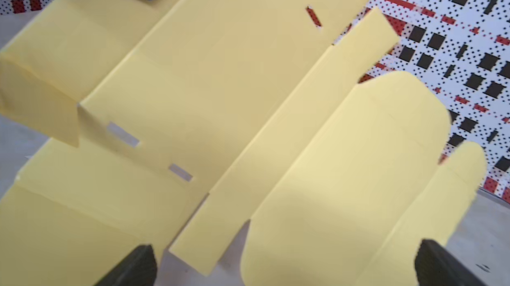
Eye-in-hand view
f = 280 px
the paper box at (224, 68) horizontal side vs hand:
left
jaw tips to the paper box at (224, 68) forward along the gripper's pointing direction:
11.1 centimeters
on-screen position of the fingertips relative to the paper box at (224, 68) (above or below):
below
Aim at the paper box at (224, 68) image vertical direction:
up
